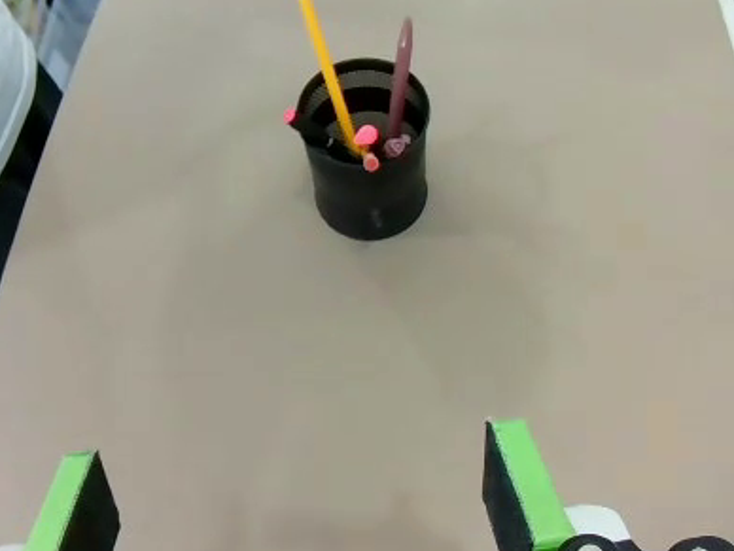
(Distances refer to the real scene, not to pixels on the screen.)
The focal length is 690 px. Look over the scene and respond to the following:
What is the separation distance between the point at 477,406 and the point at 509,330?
2.22 inches

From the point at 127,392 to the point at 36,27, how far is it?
63.35 inches

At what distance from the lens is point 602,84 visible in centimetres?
53.2

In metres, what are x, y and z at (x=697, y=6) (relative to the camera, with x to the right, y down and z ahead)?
(0.316, -0.247, 0.562)

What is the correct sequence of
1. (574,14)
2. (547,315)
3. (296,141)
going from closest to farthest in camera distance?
(547,315) < (296,141) < (574,14)

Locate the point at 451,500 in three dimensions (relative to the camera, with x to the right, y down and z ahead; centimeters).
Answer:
(5.5, 14.1, 41.6)

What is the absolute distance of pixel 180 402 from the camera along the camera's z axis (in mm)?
450

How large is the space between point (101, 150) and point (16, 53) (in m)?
0.190

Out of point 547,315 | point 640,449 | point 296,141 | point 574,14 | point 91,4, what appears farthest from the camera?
point 91,4

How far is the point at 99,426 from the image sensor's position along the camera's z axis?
0.446 m

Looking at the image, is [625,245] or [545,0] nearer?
[625,245]

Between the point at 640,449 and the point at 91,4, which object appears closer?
the point at 640,449

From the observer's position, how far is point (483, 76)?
0.540 m

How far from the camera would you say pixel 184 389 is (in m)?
0.454

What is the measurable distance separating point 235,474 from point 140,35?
15.93 inches

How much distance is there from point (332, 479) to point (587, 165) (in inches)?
11.61

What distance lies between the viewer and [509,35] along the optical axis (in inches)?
21.88

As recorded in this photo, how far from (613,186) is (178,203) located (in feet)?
1.087

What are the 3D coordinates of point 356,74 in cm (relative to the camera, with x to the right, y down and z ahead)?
(-0.5, -13.1, 43.9)

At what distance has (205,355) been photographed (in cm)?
46.3

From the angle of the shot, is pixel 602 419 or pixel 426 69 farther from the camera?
pixel 426 69

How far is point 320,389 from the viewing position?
449 mm

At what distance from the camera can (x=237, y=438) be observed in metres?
0.439
